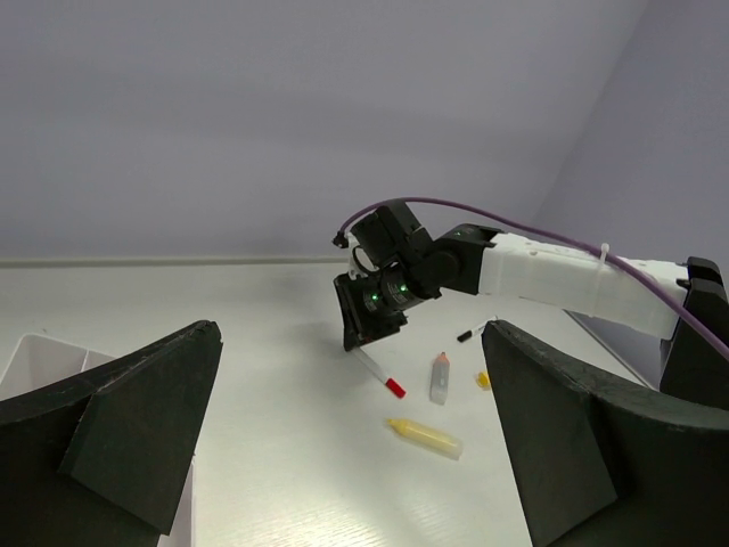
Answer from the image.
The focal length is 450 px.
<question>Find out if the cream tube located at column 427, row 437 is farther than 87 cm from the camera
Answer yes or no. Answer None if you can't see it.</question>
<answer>No</answer>
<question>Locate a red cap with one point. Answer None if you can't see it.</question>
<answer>column 394, row 388</answer>
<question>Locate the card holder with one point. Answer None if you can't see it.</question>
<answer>None</answer>
